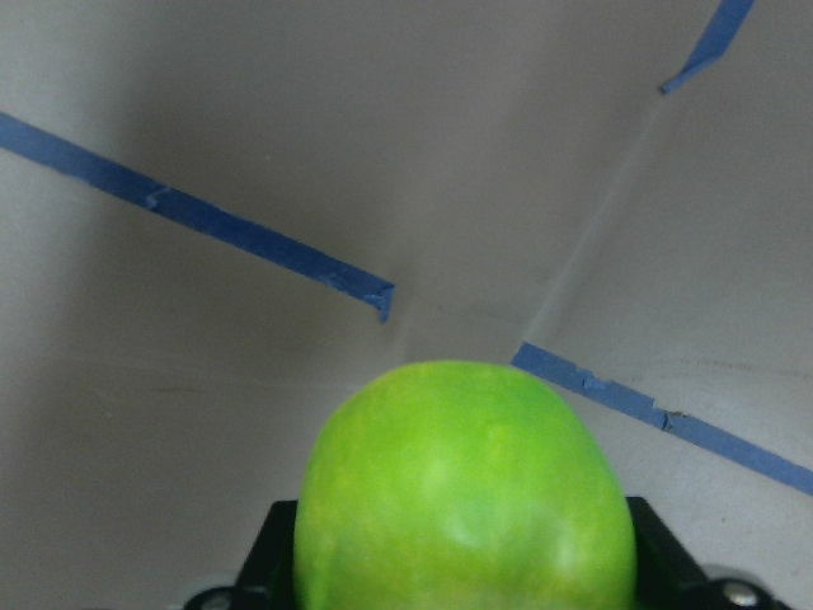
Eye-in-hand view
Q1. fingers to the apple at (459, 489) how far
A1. 4 centimetres

